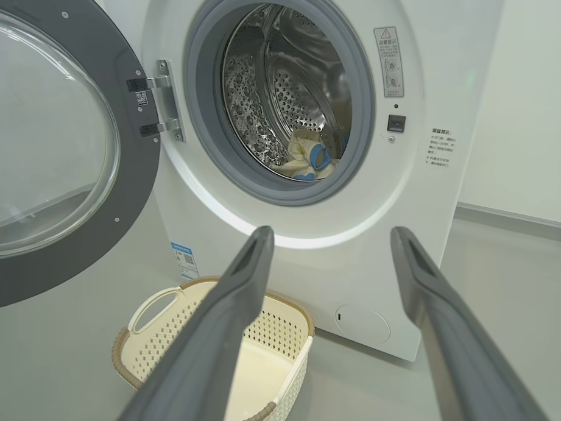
Order the spot at pixel (270,194) and the washing machine near (418,63) by distance to the camera: which is closest? Tell me briefly.
The washing machine near (418,63) is closer to the camera.
The spot at pixel (519,94) is how far from the camera? In cm, please. Tell me briefly.
75.6 cm.
I'm trying to figure out if the spot at pixel (96,386) or the spot at pixel (75,180) is closer to the camera. Which? Tell me briefly.
Pretty sure it's the spot at pixel (75,180).
Along the viewing direction, how far away is the spot at pixel (128,361)? In cm, please. Tell me briefly.
About 47.3 cm from the camera.
